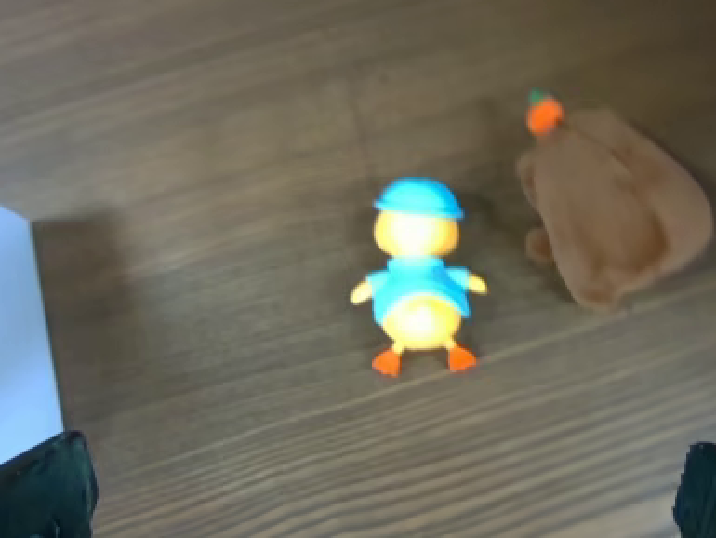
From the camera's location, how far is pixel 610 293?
33.3 cm

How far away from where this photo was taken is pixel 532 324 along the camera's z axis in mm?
374

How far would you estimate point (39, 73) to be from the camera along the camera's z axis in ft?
1.532

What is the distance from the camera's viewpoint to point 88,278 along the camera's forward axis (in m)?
0.418

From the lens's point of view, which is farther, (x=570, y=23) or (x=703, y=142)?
(x=570, y=23)

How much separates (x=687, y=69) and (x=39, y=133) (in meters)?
0.471

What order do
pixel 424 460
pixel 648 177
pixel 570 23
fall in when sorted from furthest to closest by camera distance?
pixel 570 23
pixel 424 460
pixel 648 177

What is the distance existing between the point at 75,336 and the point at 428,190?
24.9 cm

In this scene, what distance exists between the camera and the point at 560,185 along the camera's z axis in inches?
12.91

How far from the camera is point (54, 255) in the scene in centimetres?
42.5

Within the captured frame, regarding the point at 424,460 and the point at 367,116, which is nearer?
the point at 424,460

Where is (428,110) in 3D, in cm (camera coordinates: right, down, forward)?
(5.1, -11.2, 42.1)

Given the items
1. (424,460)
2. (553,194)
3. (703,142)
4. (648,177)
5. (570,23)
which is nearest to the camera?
(648,177)

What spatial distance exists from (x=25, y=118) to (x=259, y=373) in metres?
0.266

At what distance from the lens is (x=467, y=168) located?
406 millimetres

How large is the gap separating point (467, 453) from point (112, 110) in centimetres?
34.6

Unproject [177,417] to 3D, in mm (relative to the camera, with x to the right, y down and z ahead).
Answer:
(-111, 92, 386)

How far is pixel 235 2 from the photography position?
1.523ft

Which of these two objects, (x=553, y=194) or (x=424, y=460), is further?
(x=424, y=460)

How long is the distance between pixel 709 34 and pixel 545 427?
0.304 metres

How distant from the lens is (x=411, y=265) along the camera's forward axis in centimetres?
35.6

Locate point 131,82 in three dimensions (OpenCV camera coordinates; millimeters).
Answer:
(-168, -139, 455)

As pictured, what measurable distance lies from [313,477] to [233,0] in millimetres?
352
